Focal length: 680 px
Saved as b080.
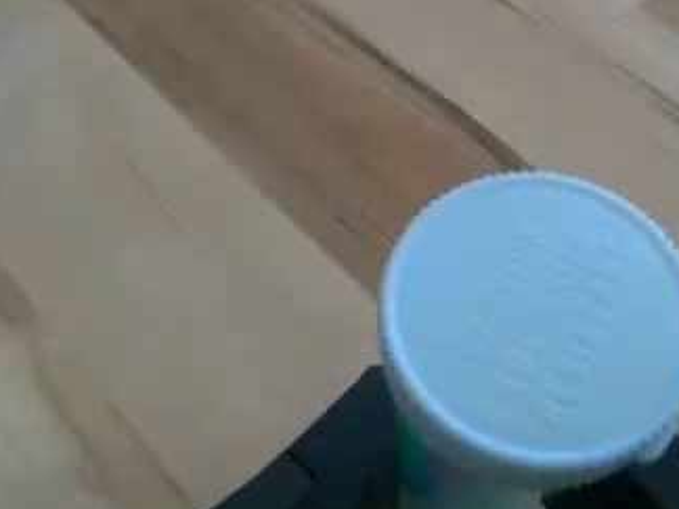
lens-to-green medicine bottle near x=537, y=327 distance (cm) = 5.8
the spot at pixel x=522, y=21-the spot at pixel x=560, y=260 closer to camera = spot at pixel x=560, y=260
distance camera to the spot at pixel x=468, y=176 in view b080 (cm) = 13.5
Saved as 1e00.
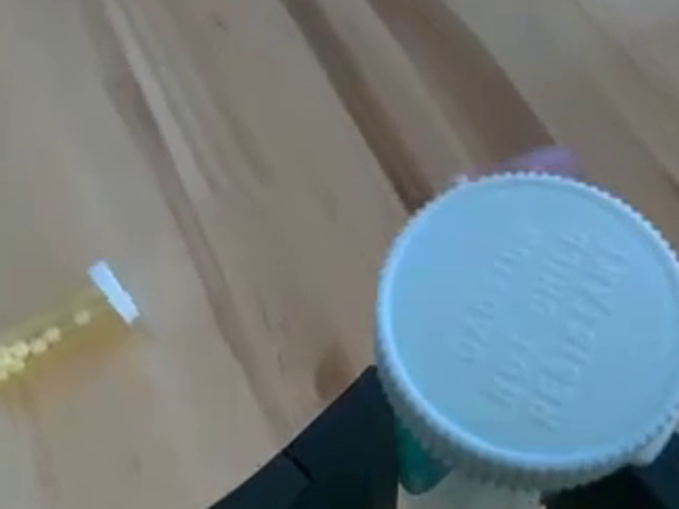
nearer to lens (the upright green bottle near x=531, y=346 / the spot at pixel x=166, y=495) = upright green bottle near x=531, y=346
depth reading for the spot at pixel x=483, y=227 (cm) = 6.4
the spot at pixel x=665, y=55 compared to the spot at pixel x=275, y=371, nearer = spot at pixel x=275, y=371
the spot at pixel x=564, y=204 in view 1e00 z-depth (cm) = 6.4
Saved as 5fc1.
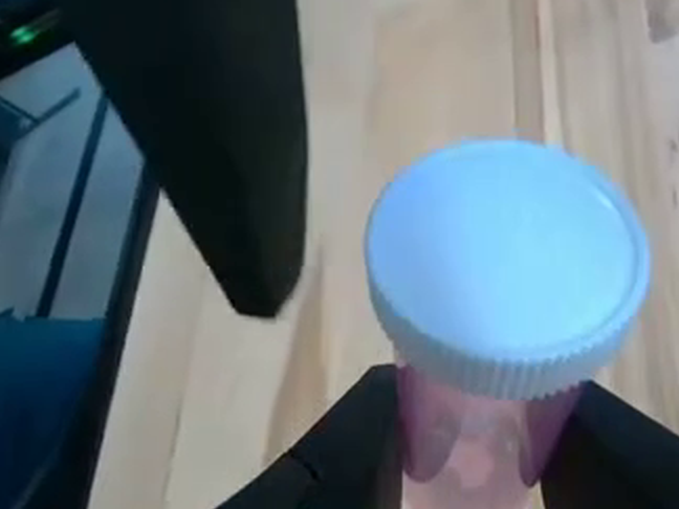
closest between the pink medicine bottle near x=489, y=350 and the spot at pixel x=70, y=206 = pink medicine bottle near x=489, y=350
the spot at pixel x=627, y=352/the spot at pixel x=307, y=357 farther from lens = spot at pixel x=307, y=357
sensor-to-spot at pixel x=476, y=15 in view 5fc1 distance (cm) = 31.1
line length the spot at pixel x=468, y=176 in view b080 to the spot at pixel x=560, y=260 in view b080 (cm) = 7.7
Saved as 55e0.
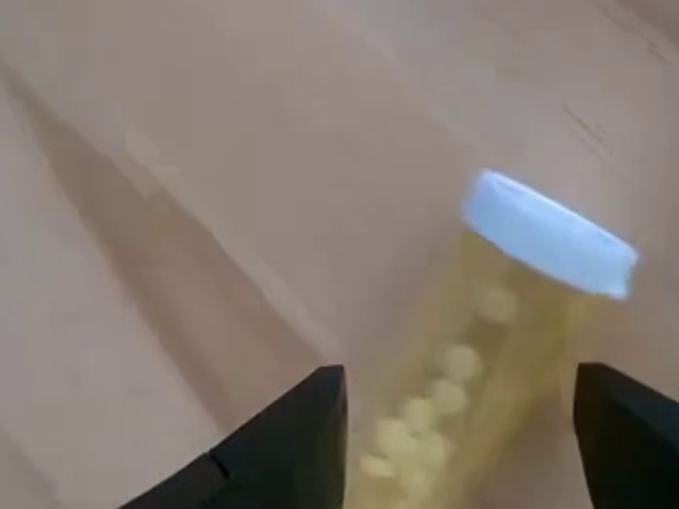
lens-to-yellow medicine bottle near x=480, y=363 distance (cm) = 11.6
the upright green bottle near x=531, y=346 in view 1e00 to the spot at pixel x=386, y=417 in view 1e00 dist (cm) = 3.1
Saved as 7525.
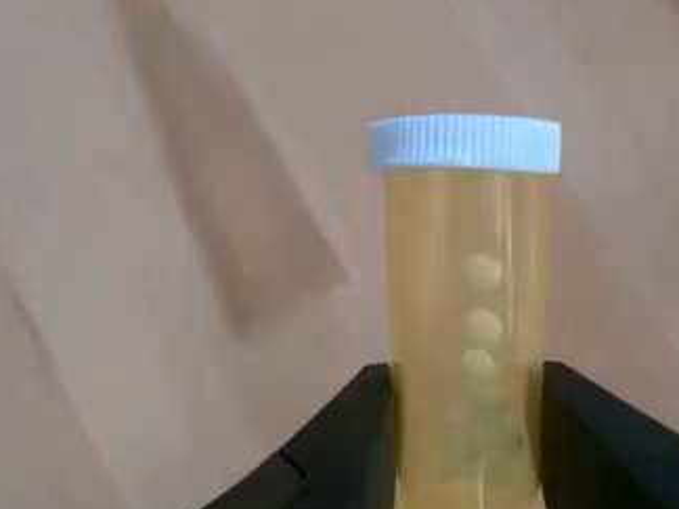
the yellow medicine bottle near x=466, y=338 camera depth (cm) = 9.2
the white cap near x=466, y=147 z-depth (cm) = 8.7
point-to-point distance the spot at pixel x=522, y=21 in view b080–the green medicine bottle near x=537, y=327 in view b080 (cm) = 11.7
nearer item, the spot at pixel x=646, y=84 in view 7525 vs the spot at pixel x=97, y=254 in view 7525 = spot at pixel x=646, y=84 in view 7525
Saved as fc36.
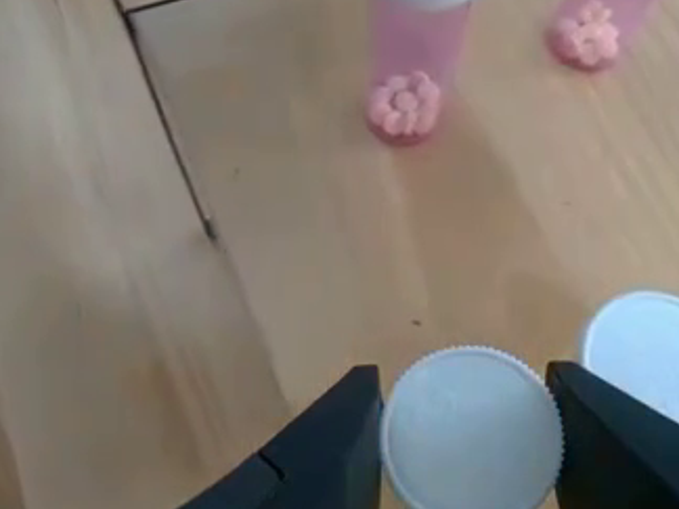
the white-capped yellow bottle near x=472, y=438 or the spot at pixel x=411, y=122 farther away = spot at pixel x=411, y=122
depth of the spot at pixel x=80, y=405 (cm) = 30.7
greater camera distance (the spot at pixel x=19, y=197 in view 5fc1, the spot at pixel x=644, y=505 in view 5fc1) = spot at pixel x=19, y=197 in view 5fc1
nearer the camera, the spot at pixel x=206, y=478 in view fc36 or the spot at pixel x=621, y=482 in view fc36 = spot at pixel x=621, y=482 in view fc36
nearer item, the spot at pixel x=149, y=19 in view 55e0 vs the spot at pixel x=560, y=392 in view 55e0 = spot at pixel x=560, y=392 in view 55e0
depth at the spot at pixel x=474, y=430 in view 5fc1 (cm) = 7.4
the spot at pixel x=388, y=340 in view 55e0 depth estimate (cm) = 13.0
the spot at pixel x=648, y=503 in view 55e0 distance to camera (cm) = 7.6
